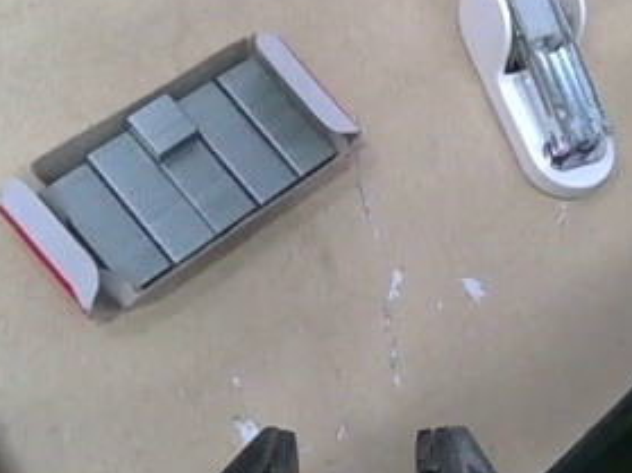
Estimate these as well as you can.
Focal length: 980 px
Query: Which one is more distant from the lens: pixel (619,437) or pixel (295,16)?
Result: pixel (295,16)
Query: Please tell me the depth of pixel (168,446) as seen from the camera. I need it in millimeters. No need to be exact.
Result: 230
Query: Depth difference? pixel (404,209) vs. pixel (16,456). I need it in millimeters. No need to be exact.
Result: 40
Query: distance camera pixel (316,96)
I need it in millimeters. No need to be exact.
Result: 252
